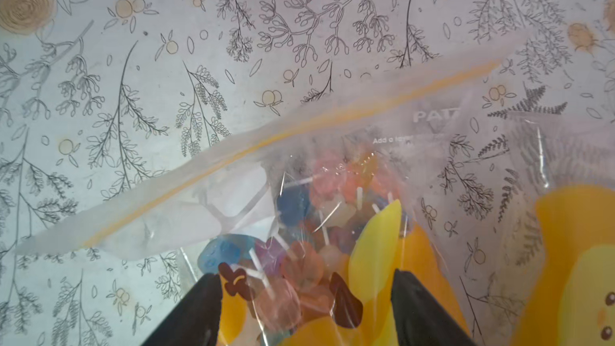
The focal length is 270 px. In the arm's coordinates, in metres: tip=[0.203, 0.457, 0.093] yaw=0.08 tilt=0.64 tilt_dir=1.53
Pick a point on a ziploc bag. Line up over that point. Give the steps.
Ziploc bag: at (603, 323)
Going straight down, the gripper lands at: (295, 244)
Offset right in the picture ≈ 0.170 m
Offset up in the picture ≈ -0.035 m
Picture right, in the arm's axes = (cos(yaw), sin(yaw)) = (cos(0.08), sin(0.08)) = (0.997, 0.080)
Picture up, in the arm's axes = (-sin(yaw), cos(yaw)) = (-0.080, 0.997)
Move = offset right * picture right + offset up * picture up = 0.170 * (0.997, 0.080) + (-0.035) * (-0.080, 0.997) = (0.172, -0.021) m
Target = tip + move = (0.203, 0.457) + (0.172, -0.021) = (0.375, 0.436) m
Length of the move = sqrt(0.172^2 + (-0.021)^2) = 0.173 m
Lined up already (within 0.02 m)? 0.173 >= 0.02, so no
